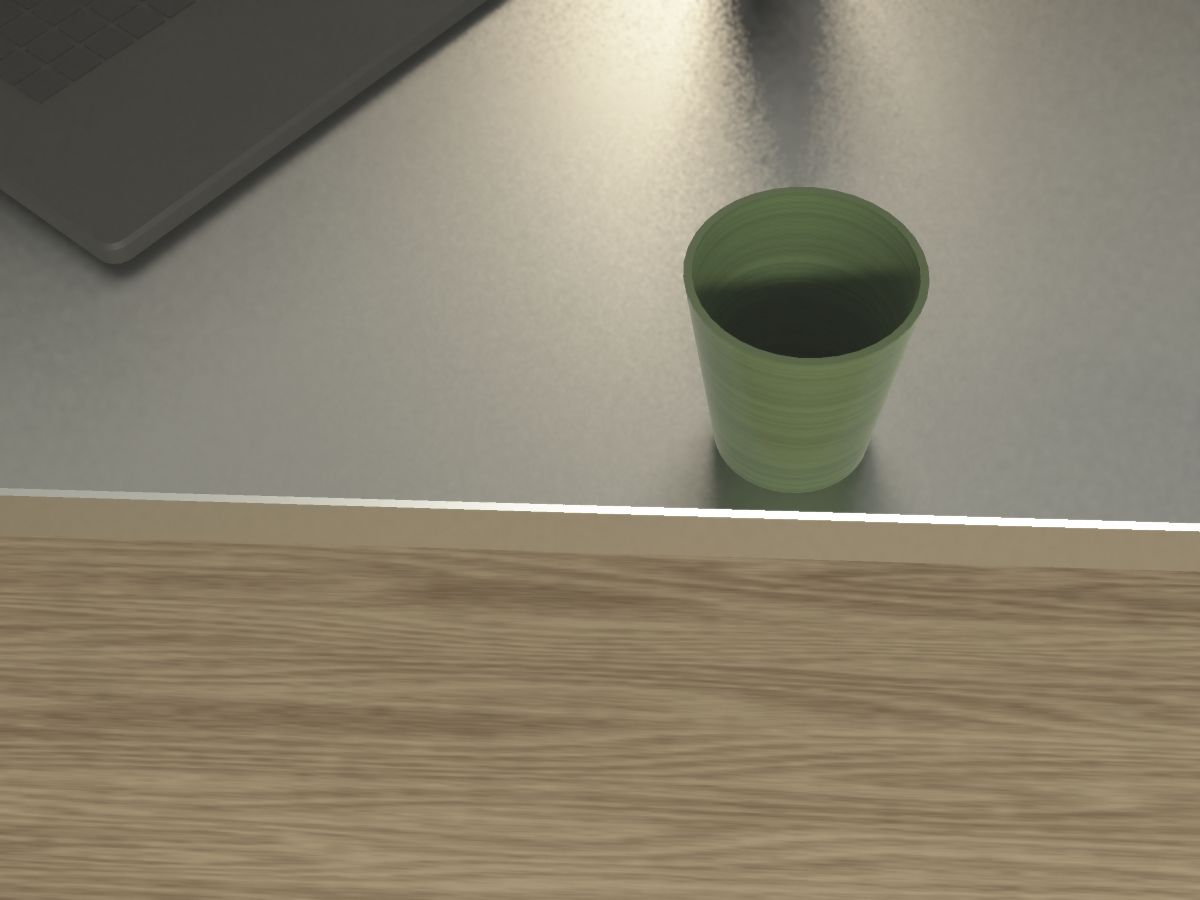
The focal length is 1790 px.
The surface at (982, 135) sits 78.5 cm from the camera.
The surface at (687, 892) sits 149.8 cm from the camera.
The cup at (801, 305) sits 67.6 cm from the camera.
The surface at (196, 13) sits 83.2 cm from the camera.
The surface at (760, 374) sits 60.2 cm from the camera.
